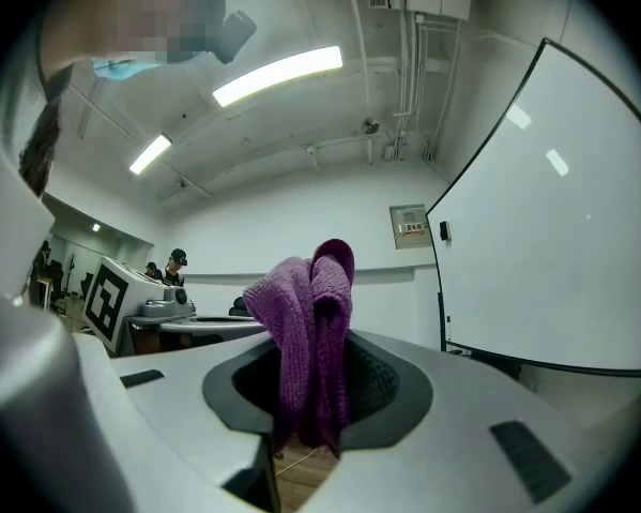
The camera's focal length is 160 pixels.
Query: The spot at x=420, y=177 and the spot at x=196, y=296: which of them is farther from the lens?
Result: spot at x=196, y=296
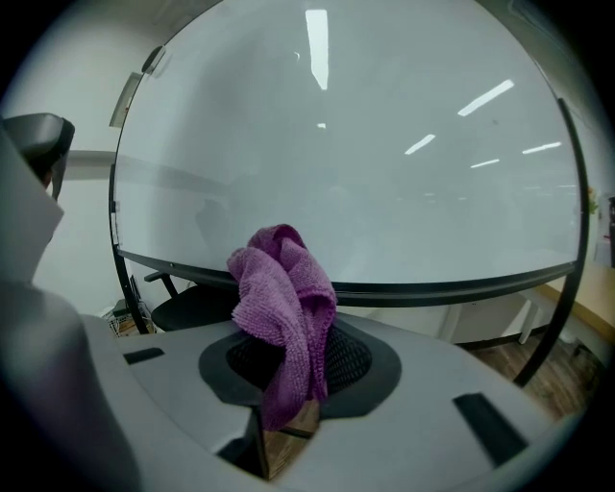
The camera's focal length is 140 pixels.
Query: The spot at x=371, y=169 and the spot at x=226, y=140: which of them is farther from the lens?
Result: spot at x=226, y=140
